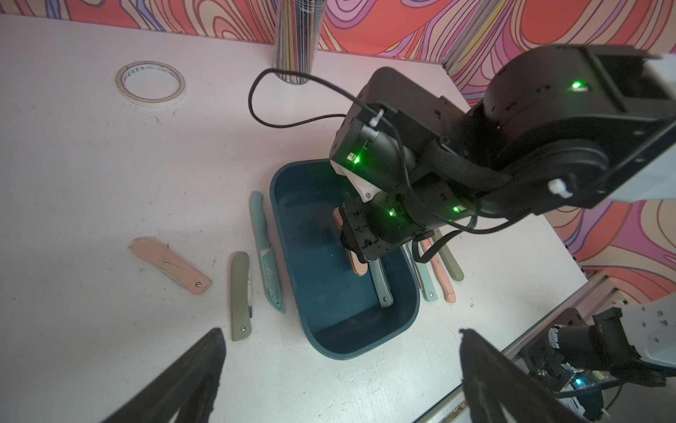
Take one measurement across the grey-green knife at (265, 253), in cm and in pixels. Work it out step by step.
Real span: about 16.3 cm
Edges: (253, 191), (276, 309)
Apparent span = sqrt((276 - 253)^2 + (309 - 191)^2) = 120 px
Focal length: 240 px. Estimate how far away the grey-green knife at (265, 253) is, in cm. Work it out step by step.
Depth = focal length * real span / apparent span = 240 * 16.3 / 120 = 32.6 cm
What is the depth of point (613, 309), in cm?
34.4
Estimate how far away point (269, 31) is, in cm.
53.8
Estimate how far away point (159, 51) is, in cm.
42.2
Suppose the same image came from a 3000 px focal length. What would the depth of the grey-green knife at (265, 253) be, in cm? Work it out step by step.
Depth = focal length * real span / apparent span = 3000 * 16.3 / 120 = 407.5 cm
